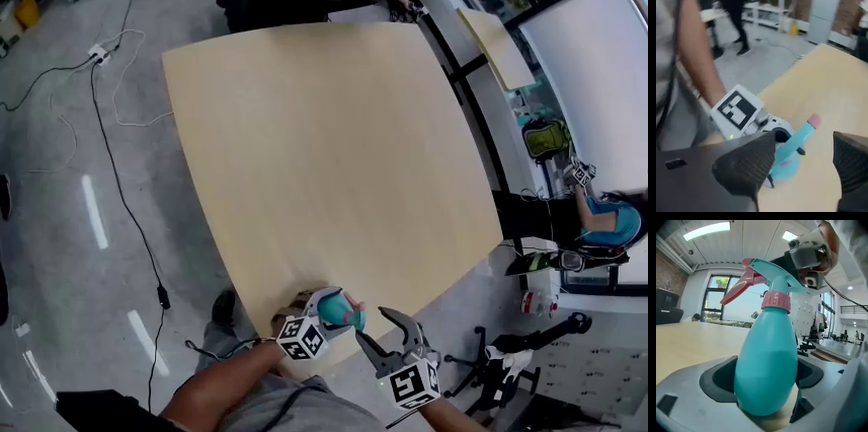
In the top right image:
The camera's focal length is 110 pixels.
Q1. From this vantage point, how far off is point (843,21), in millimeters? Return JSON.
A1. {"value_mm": 1573}

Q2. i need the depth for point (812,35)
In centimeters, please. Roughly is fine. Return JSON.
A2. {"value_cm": 196}

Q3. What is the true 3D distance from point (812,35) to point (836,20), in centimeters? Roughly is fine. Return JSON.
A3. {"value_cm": 84}

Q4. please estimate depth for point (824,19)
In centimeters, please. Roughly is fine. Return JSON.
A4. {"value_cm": 152}

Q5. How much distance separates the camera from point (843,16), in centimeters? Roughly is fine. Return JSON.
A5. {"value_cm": 148}

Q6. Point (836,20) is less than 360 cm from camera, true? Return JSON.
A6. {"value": true}

